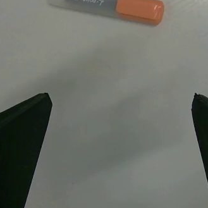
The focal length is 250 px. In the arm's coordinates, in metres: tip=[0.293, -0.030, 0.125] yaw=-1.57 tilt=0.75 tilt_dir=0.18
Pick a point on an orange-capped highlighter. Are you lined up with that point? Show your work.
Orange-capped highlighter: pixel (109, 4)
Where the gripper would land if it went straight down: (141, 71)
Gap right in the picture ≈ -0.031 m
Gap up in the picture ≈ 0.069 m
Picture right, in the arm's axes = (cos(yaw), sin(yaw)) = (cos(-1.57), sin(-1.57)) = (0.001, -1.000)
Picture up, in the arm's axes = (-sin(yaw), cos(yaw)) = (1.000, 0.001)
Move = gap right × picture right + gap up × picture up = -0.031 × (0.001, -1.000) + 0.069 × (1.000, 0.001) = (0.069, 0.031) m
Target = tip + move = (0.293, -0.030) + (0.069, 0.031) = (0.362, 0.001) m
Length of the move = √(0.069² + 0.031²) = 0.076 m
Lined up (within 0.02 m)? 0.076 ≥ 0.02, so no
